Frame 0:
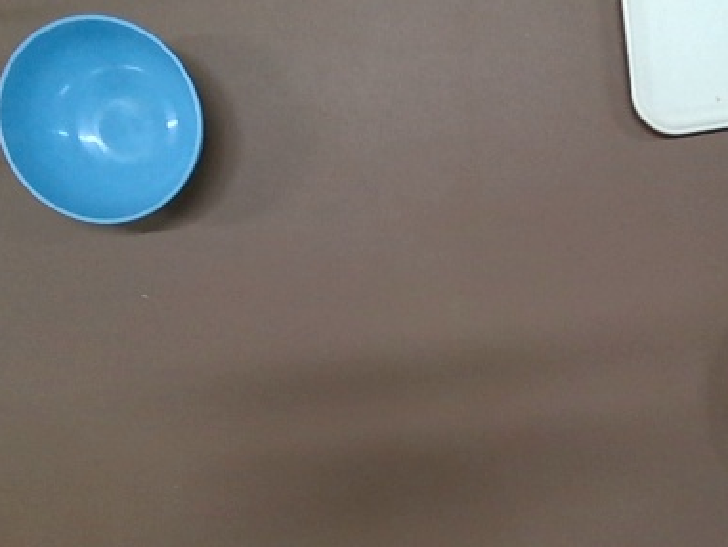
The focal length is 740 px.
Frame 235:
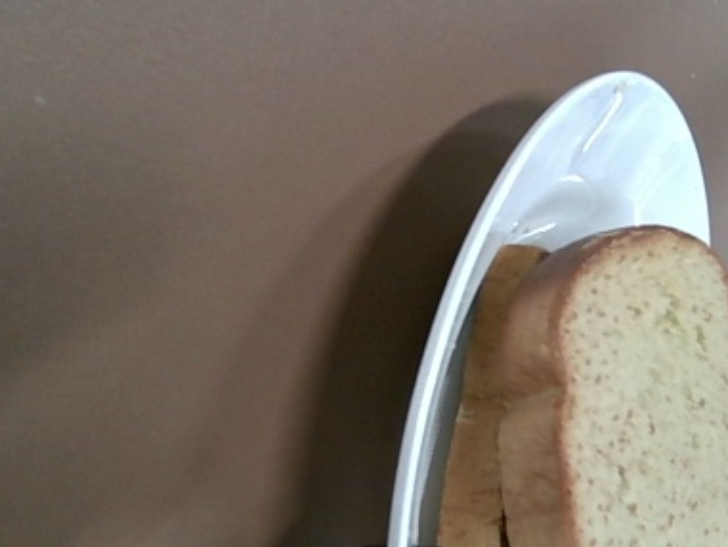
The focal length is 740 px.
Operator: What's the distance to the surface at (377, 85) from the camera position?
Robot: 6.5 inches
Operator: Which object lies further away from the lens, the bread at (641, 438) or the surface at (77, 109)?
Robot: The bread at (641, 438)
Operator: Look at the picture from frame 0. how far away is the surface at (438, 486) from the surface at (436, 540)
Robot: 1.8 inches
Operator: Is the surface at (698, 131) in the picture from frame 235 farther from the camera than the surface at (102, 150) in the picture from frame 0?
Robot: No
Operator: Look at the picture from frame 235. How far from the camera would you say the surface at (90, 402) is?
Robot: 4.7 inches
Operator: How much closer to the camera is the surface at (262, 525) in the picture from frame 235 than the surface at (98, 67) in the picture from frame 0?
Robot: 15.6 inches
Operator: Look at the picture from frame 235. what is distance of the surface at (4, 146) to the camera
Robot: 4.1 inches
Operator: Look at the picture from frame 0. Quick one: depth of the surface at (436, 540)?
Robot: 23.1 inches
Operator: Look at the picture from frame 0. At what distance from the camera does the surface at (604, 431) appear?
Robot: 22.3 inches
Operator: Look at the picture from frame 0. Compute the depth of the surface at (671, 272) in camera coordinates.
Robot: 21.6 inches
